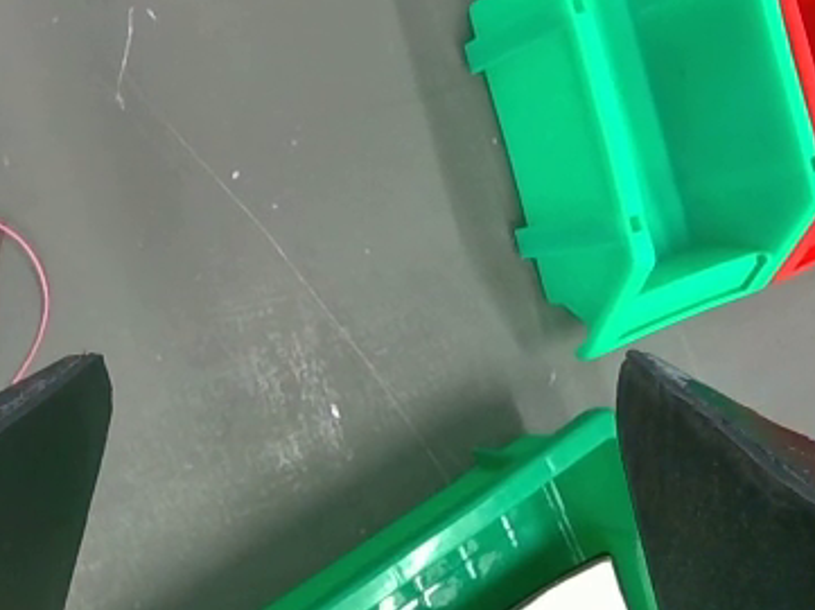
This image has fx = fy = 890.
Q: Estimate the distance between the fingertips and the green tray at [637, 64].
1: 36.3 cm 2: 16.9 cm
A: 1: 36.3 cm
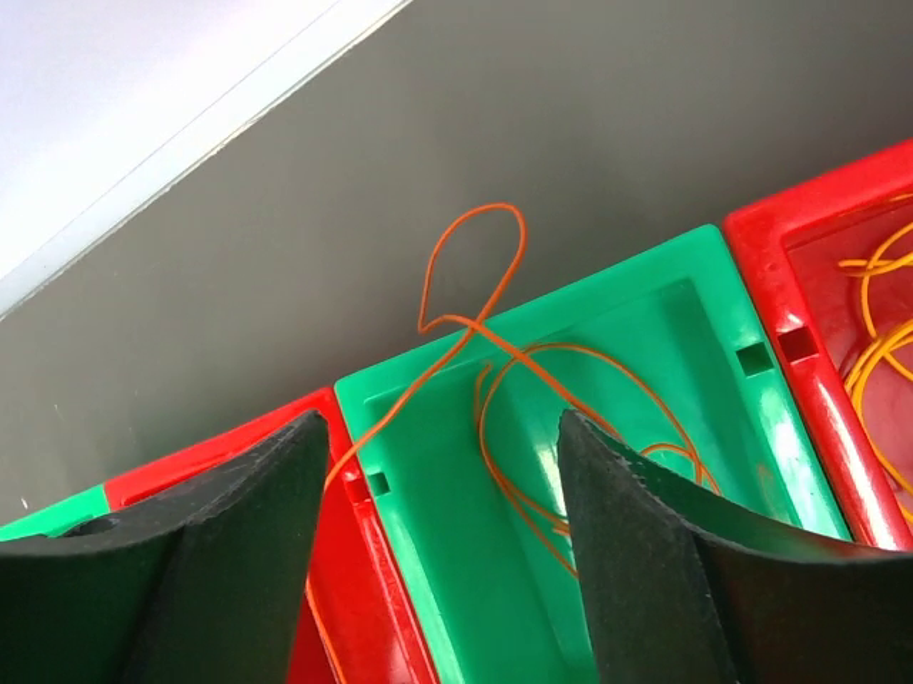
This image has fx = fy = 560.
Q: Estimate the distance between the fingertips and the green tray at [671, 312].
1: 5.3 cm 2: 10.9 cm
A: 2: 10.9 cm
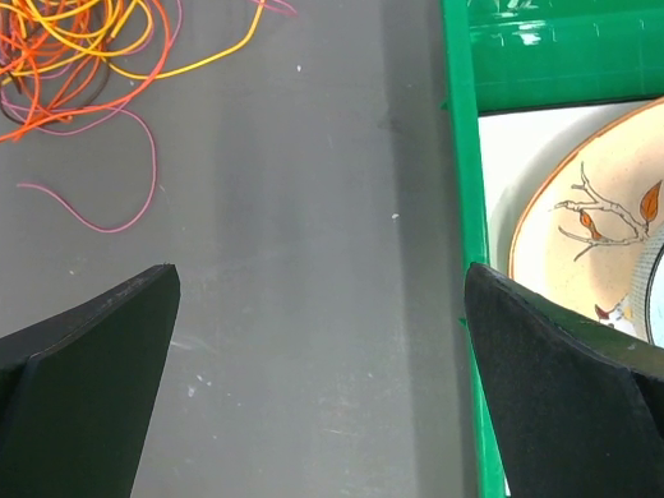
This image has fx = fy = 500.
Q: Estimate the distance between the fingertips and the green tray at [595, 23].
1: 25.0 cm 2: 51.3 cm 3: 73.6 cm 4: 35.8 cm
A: 1: 25.0 cm
